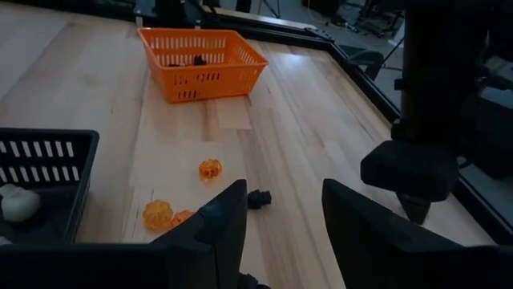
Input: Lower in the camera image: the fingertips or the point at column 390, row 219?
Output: The point at column 390, row 219 is lower in the camera image.
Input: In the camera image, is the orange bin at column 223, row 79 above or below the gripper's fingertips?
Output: In the camera image, the orange bin at column 223, row 79 is above the gripper's fingertips.
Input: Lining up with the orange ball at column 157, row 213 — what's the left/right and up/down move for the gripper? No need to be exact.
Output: Go 92 millimeters to the left and 69 millimeters down.
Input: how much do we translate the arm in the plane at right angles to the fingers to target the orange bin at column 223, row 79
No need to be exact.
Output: Just 59 millimeters to the left and 16 millimeters up.
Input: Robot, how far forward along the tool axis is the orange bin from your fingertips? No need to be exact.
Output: Around 262 millimeters to go.
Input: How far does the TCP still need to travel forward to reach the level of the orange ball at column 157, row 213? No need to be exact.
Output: 81 millimeters or so.
